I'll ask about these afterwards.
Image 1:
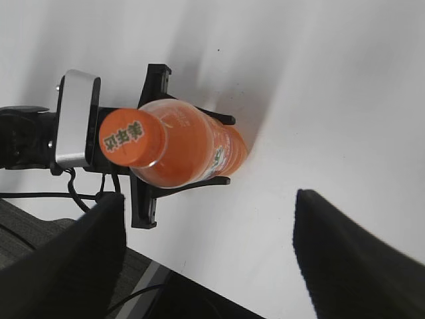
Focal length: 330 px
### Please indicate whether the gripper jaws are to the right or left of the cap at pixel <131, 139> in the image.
right

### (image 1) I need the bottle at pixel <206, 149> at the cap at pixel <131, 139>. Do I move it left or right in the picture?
left

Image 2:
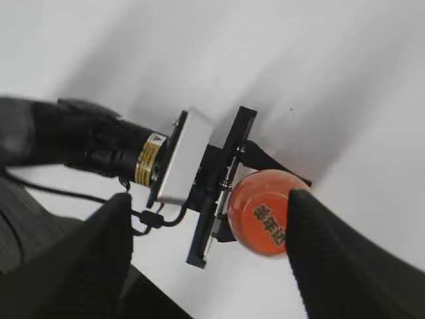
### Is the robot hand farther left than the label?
no

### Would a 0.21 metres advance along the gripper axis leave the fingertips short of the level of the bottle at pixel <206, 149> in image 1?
no

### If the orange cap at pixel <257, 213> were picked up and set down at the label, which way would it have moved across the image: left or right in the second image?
left

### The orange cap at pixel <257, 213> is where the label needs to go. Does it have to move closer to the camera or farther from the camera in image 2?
closer

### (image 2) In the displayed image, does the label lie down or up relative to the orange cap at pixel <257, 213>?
up

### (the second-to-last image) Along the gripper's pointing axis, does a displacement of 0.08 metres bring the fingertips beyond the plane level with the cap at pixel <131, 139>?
yes

